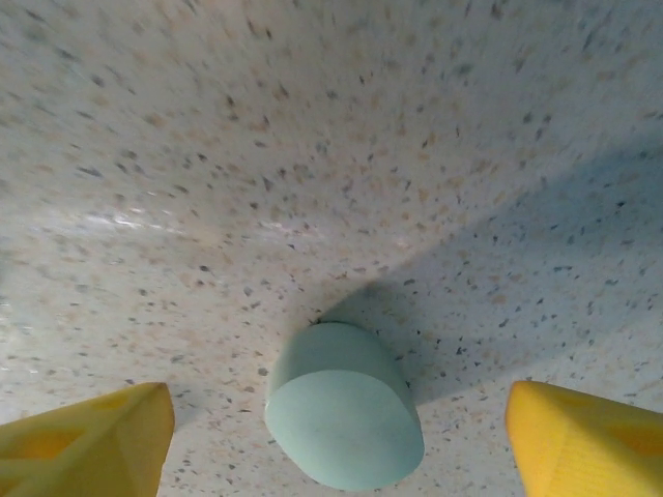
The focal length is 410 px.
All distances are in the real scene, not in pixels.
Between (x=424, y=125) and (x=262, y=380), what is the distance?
9.8 cm

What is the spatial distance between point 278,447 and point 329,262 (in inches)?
3.48

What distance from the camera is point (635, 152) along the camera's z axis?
0.337 ft

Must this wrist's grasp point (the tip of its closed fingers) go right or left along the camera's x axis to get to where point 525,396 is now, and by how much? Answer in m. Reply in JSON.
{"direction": "right", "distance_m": 0.039}

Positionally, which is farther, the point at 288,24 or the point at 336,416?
the point at 336,416

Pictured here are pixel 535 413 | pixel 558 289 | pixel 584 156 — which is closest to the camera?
pixel 535 413

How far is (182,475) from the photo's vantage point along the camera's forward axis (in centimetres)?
16.7

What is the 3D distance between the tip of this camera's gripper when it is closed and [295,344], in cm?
3.1

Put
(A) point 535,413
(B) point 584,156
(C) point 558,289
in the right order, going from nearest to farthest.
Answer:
(A) point 535,413 → (B) point 584,156 → (C) point 558,289

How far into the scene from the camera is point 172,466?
0.538 feet

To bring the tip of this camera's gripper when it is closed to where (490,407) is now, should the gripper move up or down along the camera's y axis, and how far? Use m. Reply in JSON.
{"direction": "down", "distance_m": 0.023}

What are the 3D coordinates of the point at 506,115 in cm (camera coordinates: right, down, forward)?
(4.2, -3.3, 9.7)

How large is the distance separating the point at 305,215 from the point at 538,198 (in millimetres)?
63

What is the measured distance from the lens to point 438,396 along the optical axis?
147 mm

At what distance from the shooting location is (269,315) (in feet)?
0.414

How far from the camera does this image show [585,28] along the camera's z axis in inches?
3.47

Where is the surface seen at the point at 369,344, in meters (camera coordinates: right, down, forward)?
(0.011, 0.028, 0.122)

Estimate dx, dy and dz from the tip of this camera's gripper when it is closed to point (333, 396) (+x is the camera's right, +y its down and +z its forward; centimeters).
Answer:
(-0.1, 0.4, 1.7)

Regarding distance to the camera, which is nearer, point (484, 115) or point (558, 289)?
point (484, 115)

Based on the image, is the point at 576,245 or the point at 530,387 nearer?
the point at 530,387

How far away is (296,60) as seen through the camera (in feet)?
0.295

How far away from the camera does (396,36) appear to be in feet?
0.289

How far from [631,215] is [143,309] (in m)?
0.144

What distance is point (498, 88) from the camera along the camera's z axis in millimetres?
94

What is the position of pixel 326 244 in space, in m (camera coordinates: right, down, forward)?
(-0.002, -0.002, 0.114)

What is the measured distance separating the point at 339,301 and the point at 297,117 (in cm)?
5.6
